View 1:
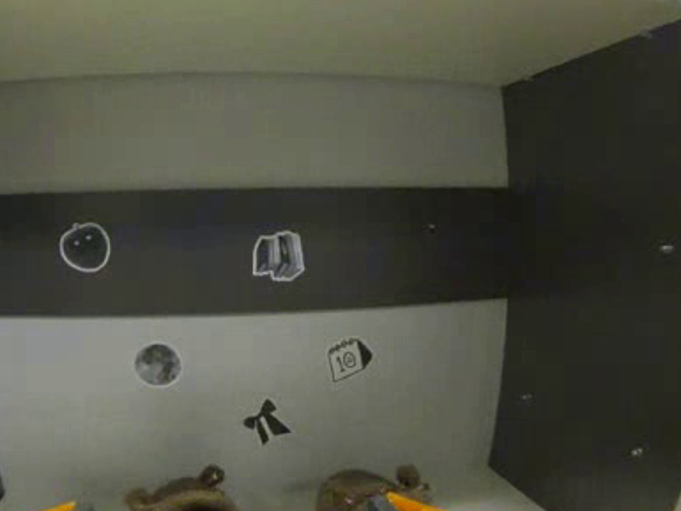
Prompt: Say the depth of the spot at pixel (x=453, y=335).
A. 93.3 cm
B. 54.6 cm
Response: B

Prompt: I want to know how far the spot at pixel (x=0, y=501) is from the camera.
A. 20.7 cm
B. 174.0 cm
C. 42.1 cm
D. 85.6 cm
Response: C

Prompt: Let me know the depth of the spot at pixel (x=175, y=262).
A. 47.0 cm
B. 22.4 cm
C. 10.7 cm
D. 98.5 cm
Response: A

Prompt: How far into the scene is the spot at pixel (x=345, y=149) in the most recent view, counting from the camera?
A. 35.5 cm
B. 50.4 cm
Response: B

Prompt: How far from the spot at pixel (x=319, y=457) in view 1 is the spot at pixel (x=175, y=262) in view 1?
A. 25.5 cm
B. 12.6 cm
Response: A

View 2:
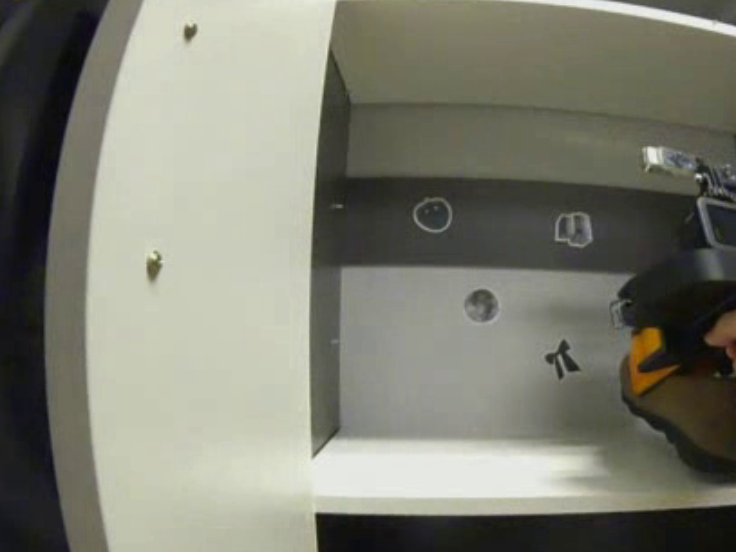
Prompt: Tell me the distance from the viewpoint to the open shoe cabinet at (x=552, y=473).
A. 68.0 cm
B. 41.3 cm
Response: B

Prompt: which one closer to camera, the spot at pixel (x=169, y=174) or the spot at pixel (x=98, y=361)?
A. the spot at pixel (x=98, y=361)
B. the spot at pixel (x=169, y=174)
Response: A

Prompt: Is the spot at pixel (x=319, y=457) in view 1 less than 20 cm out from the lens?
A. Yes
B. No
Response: B

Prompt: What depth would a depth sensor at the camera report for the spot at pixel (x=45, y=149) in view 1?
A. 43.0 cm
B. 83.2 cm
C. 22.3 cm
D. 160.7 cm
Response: A

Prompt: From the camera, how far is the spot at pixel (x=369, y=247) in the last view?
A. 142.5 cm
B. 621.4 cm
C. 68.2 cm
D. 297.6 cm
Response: C

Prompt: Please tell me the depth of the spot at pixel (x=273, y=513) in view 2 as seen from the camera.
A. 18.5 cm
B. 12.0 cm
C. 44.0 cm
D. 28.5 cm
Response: D

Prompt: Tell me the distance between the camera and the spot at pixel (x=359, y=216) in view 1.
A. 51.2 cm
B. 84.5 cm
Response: A

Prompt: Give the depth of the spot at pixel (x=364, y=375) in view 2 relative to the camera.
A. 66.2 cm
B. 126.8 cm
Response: A

